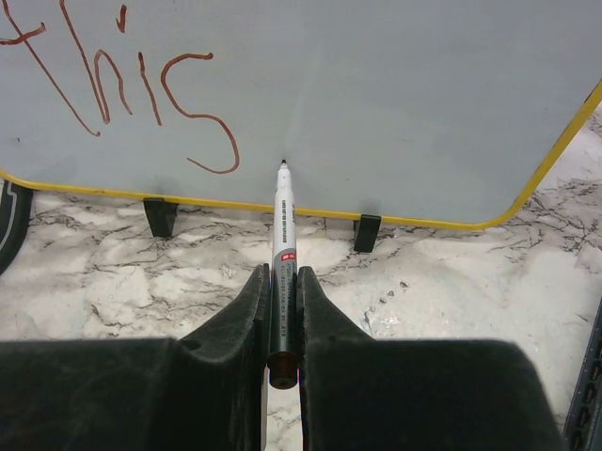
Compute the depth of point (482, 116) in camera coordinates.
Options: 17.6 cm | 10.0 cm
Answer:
17.6 cm
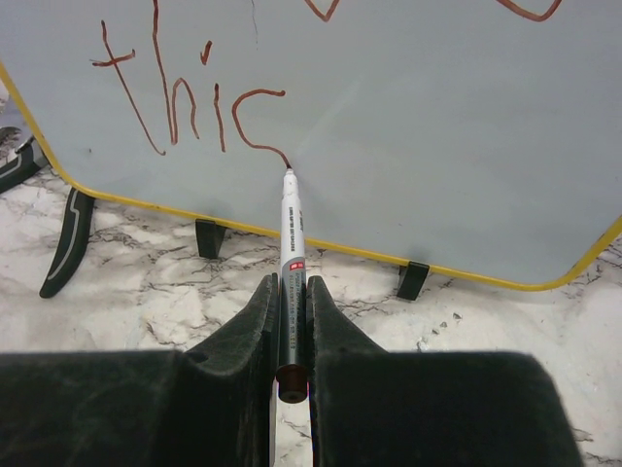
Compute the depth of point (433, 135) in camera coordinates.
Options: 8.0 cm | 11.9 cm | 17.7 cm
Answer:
17.7 cm
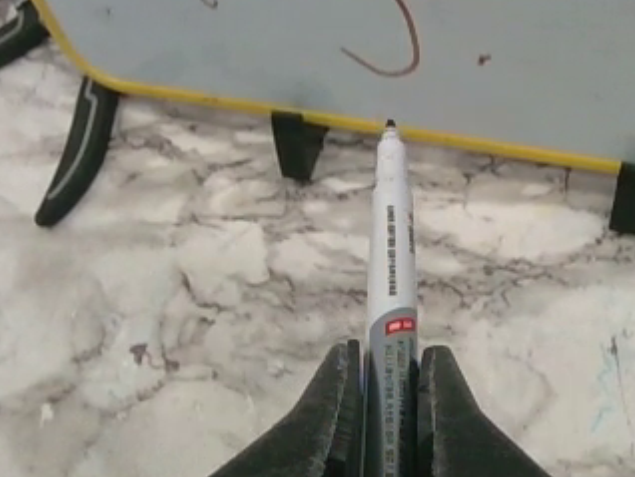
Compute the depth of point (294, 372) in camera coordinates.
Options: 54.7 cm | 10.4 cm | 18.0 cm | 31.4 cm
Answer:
31.4 cm
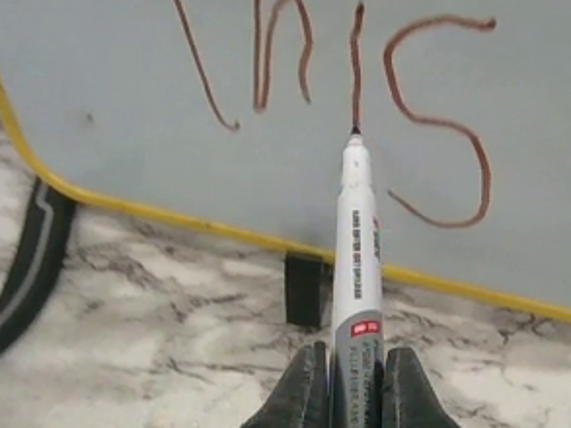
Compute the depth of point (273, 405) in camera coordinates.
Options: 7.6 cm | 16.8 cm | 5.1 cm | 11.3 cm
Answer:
11.3 cm
